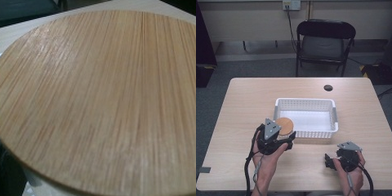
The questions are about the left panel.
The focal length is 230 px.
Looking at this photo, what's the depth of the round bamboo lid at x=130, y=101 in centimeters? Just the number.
7
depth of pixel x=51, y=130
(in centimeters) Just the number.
6
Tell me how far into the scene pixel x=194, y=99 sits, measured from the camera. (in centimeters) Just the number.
7
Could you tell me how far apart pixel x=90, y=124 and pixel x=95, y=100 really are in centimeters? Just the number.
1
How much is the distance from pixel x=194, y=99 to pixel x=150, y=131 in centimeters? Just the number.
2
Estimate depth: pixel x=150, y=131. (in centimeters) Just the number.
6
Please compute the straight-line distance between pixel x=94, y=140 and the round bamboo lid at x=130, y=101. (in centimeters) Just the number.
2
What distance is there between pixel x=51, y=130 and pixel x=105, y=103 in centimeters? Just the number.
2
